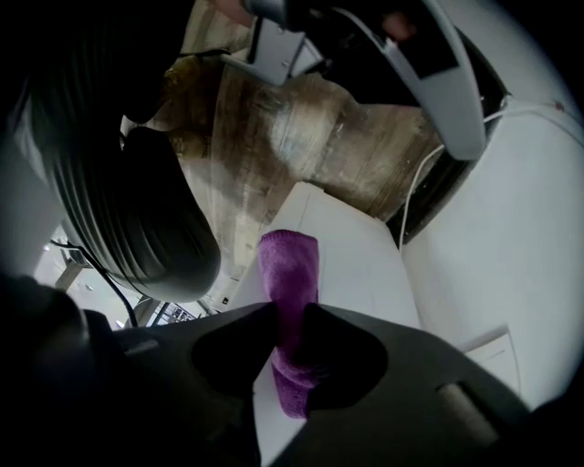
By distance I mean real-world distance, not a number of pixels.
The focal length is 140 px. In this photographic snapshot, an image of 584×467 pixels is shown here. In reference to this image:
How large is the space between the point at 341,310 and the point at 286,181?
341 millimetres

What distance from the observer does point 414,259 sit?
232 mm

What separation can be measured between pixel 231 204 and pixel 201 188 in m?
0.14

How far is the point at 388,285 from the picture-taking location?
0.642 ft

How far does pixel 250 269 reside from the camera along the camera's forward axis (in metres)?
0.14

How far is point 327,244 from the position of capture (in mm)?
211

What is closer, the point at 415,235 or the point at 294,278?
the point at 294,278

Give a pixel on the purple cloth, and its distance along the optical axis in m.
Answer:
(290, 265), 0.110 m

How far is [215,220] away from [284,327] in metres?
0.55

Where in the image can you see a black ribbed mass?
(118, 156)

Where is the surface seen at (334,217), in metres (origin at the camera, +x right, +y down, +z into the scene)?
(0.085, -0.032, 0.273)

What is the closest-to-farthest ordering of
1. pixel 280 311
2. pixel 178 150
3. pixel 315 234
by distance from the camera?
1. pixel 280 311
2. pixel 315 234
3. pixel 178 150

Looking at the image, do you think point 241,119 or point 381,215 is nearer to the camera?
point 241,119

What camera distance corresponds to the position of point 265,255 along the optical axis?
0.12 m

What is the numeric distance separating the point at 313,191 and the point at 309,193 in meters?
0.02

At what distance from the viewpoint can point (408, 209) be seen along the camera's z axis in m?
0.28

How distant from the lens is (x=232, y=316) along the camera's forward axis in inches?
2.58

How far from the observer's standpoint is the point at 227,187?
1.354ft

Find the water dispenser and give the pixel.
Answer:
(365, 265)

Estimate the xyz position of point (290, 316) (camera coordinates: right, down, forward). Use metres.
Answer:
(-0.002, 0.065, 0.096)
